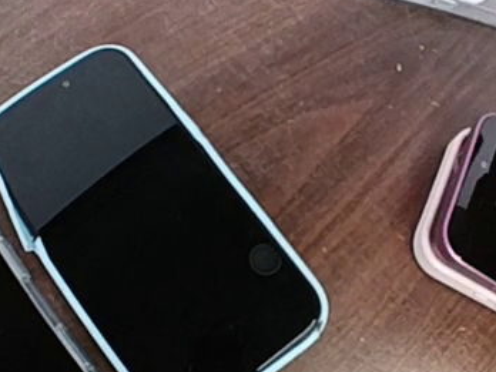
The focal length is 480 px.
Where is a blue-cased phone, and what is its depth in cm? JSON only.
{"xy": [157, 231], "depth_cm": 17.0}
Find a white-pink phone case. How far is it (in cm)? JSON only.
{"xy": [425, 245], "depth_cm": 18.8}
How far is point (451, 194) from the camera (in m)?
0.18
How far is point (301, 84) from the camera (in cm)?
20.8
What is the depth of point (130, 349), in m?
0.16
